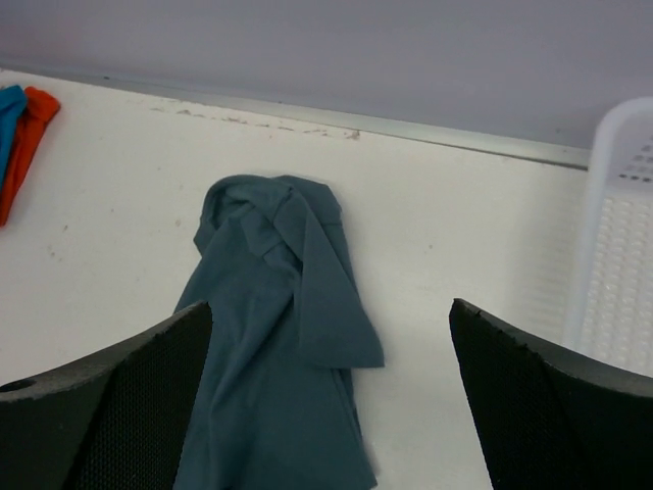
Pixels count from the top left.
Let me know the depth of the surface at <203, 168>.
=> About 49.9 centimetres.
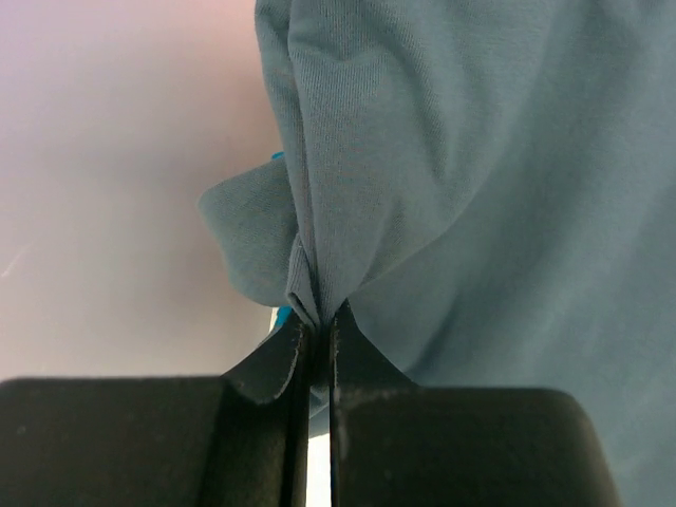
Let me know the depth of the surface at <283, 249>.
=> About 12.9 centimetres.
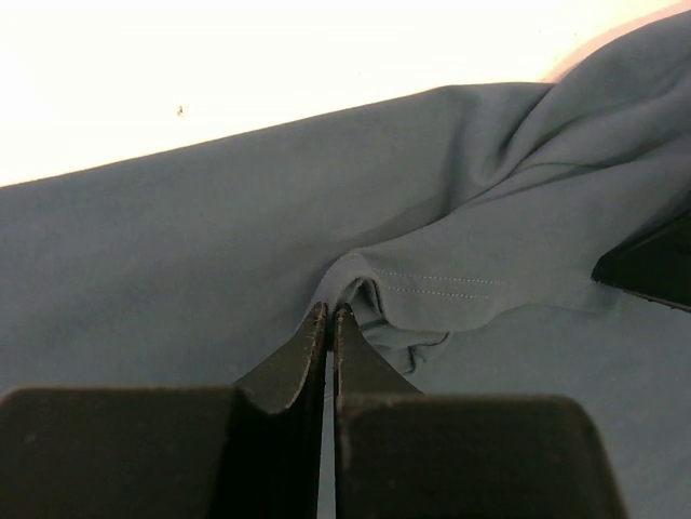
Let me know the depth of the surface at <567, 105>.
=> About 20.0 centimetres.
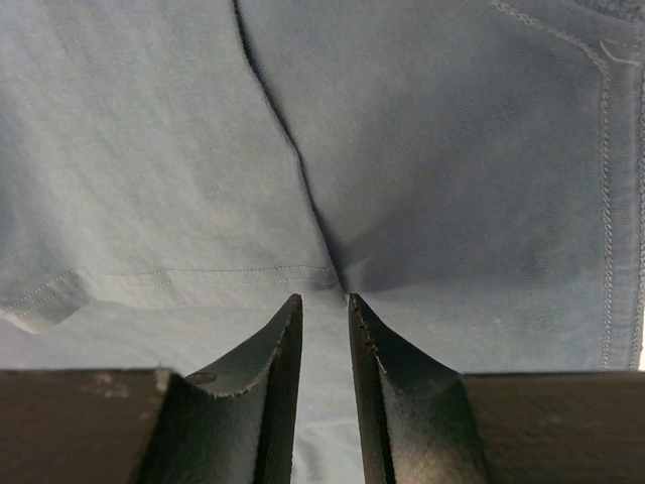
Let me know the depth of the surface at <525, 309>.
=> About 13.2 centimetres.
